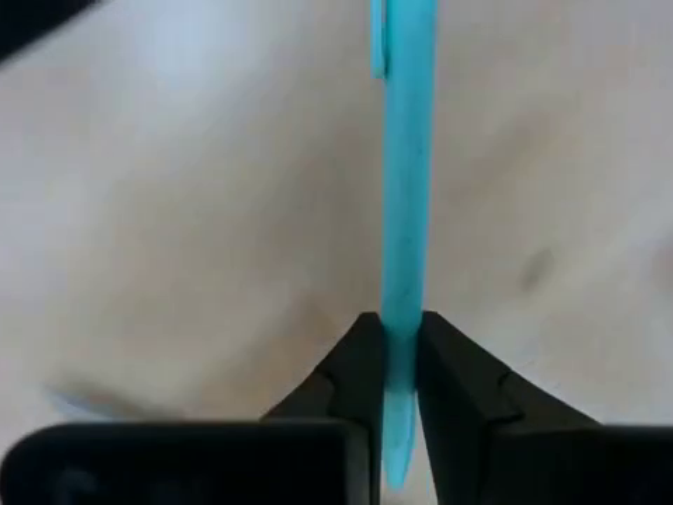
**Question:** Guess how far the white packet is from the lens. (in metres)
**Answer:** This image doesn't seem to have a white packet in it.

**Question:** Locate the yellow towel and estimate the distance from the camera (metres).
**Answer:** This image doesn't seem to have a yellow towel in it.

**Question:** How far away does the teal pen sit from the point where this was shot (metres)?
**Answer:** Somewhere near 0.085 m.

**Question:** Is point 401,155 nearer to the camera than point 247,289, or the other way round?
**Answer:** Point 401,155 is the nearer one.

